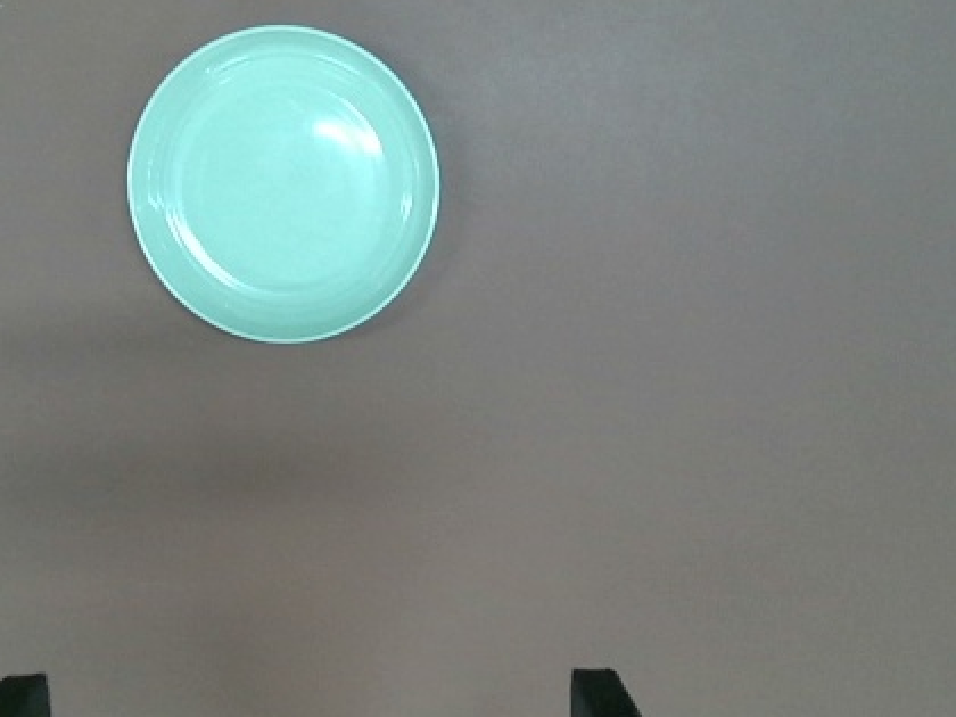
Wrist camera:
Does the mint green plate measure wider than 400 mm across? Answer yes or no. no
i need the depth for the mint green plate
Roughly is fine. 578 mm
